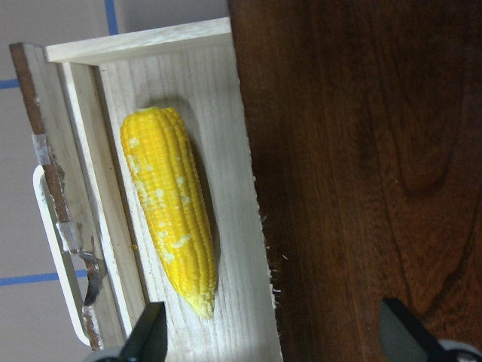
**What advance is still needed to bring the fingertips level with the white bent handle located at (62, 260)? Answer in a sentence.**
The forward offset of the white bent handle located at (62, 260) from the gripper's fingertips along the tool axis is 0.13 m.

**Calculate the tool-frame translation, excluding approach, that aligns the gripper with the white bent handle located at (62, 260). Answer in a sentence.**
The sideways and vertical offset from the gripper's axis to the white bent handle located at (62, 260) is 0.16 m left and 0.02 m down.

